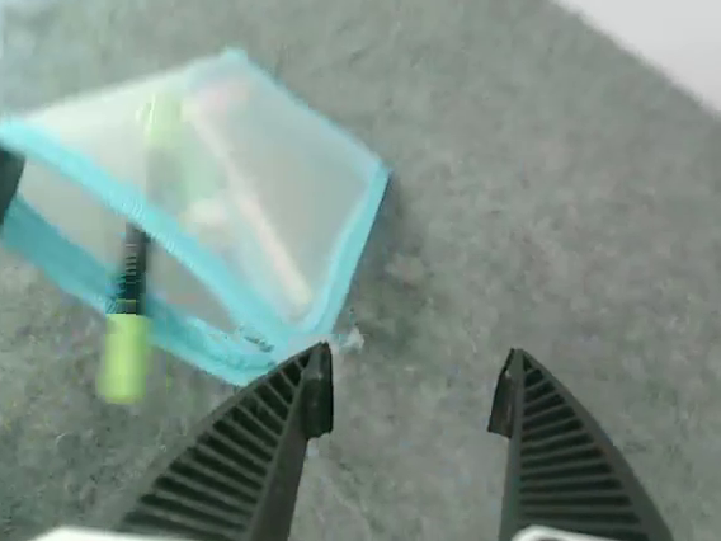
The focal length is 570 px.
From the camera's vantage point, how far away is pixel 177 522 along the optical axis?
0.082 metres

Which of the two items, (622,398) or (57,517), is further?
(622,398)

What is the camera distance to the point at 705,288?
381 millimetres

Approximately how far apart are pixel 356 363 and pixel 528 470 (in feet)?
0.823

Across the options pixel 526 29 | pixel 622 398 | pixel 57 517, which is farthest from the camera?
pixel 526 29

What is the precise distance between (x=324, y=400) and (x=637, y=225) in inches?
13.02

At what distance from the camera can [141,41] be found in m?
0.383

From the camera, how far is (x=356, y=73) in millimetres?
393

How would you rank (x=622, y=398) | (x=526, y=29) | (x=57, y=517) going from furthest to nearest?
(x=526, y=29) > (x=622, y=398) > (x=57, y=517)

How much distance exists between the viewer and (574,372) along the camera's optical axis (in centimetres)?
35.7

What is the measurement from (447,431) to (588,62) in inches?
11.04

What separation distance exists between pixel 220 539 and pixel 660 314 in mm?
361

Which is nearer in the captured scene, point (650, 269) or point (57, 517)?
point (57, 517)

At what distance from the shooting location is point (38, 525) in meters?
0.301

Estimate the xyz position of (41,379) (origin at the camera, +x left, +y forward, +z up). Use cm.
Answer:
(17.5, 31.9, -6.0)

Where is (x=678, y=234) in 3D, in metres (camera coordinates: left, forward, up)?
(-0.214, 0.389, 0.024)

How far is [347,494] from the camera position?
32.2 cm

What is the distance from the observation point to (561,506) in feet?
0.283

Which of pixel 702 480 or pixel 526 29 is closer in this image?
pixel 702 480

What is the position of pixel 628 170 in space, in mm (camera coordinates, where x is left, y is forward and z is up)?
(-185, 397, 69)

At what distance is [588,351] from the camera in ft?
1.185

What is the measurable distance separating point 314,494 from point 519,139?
0.263 meters

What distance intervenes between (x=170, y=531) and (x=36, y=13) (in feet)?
1.344
